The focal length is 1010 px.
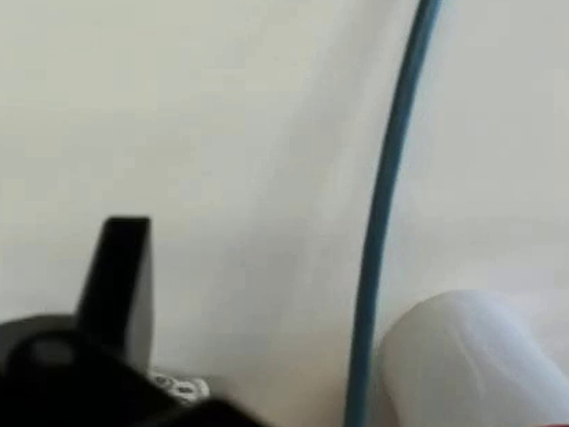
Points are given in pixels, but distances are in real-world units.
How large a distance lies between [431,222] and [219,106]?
0.393ft

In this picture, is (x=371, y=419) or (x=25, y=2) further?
(x=371, y=419)

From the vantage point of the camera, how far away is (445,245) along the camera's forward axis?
19.41 inches

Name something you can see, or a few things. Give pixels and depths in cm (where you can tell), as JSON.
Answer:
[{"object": "white mug", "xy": [480, 382], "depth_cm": 46.1}, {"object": "cable", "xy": [396, 159]}]

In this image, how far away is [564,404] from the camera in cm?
44.1

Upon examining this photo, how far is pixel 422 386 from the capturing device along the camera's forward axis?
0.48 meters

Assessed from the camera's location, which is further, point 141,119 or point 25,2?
point 141,119

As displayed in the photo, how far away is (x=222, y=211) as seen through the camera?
46.2 cm

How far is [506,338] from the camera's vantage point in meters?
0.49

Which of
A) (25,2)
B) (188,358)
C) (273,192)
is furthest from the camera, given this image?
(188,358)

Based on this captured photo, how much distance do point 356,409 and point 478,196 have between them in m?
0.13

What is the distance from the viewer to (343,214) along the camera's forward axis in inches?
18.67

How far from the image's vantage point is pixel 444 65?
448 millimetres

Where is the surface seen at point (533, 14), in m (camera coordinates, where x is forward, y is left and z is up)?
(0.444, -0.109, 0.087)

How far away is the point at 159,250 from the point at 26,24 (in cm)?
12.2

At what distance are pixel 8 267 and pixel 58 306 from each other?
0.101 feet

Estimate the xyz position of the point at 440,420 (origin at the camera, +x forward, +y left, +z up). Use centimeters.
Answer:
(45.3, -6.7, -9.0)

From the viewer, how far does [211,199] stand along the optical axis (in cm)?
45.8
